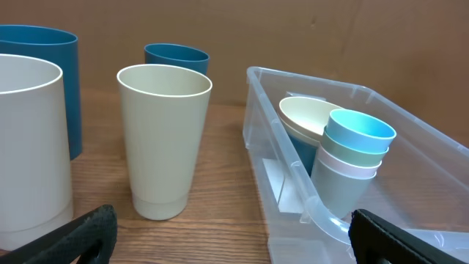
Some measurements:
How should the gripper move laterally to line up with the cream tumbler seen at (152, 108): to the right or to the left?
=> left
The blue cup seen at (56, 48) stays where it is. Does the cream tumbler need to be moved left or right to reach it?
=> left
With a forward move of 9.5cm, do the fingertips end up beyond where they'd be level with the blue cup? (Y/N)
=> N
The container seen at (415, 194) is the goal: which vertical direction on screen gets the blue cup there?
=> down
